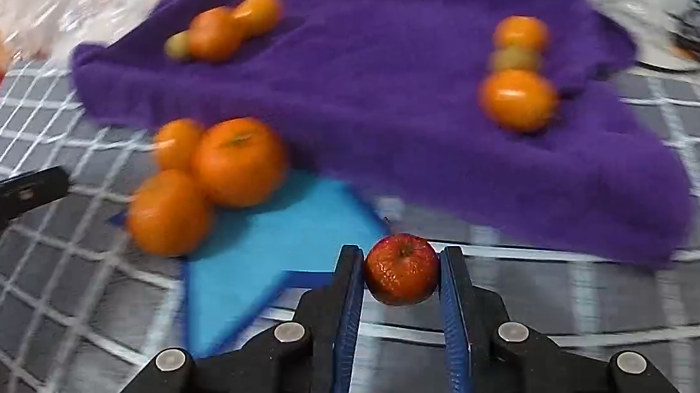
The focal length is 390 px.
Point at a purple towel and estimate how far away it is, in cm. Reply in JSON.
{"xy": [370, 74], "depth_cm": 24.2}
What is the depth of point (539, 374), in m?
0.063
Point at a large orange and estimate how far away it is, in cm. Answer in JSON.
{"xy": [239, 157], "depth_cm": 15.9}
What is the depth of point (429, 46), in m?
0.266
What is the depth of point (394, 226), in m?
0.169
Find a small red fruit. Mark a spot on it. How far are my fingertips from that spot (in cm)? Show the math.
Where the fingertips would meet: pixel (403, 266), depth ≈ 12.9 cm
Small red fruit: pixel (401, 263), depth ≈ 11.0 cm
Forward = object depth - fingertip depth = 11.0 - 12.9 = -1.9 cm
Right of the fingertips ≈ -0.1 cm
Down from the fingertips ≈ -0.6 cm
Straight-line distance = √(forward² + right² + down²) = √((-1.9)² + (-0.1)² + (-0.6)²) = 2.0 cm
